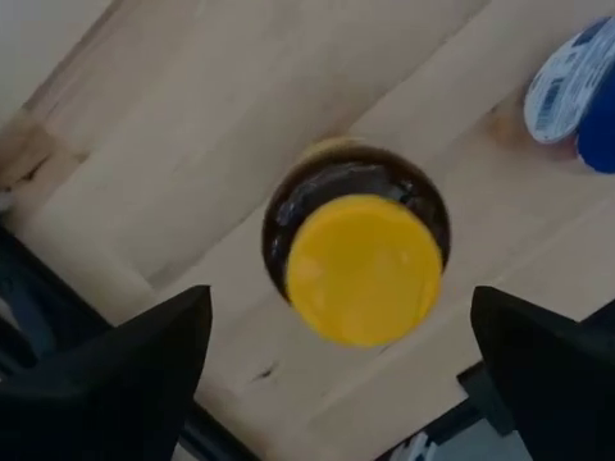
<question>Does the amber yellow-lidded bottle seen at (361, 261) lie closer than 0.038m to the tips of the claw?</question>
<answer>Yes.</answer>
